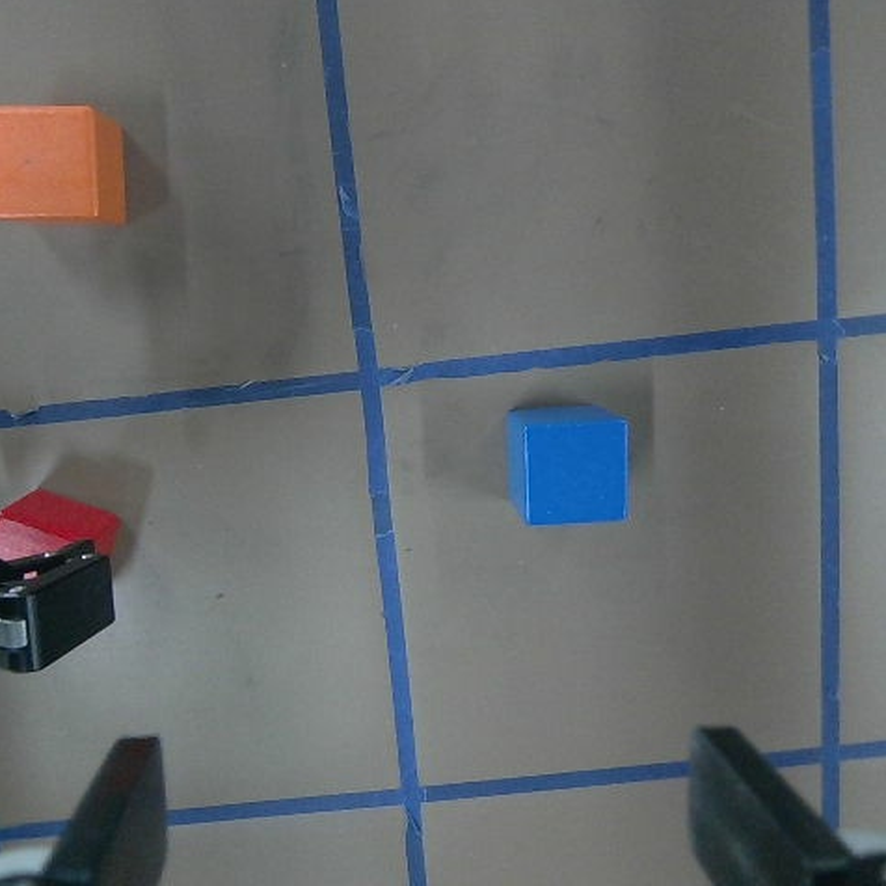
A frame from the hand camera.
What is the lateral distance, with direction, from the gripper tips to the blue block at <566, 453>? Report lengths in cm. Format: JSON Use signs: + is right. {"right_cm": 8.5}
Determine the left-right offset of the red block at <41, 522> from the fingertips. Report lengths in cm. Format: JSON Use signs: + is right. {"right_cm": -16.7}
How should the TCP move vertically in its camera image, up or down, to point straight at the blue block at <566, 453>? Format: JSON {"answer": "up"}
Estimate depth: the blue block at <566, 453>. Report lengths in cm. Format: JSON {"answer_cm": 40.6}
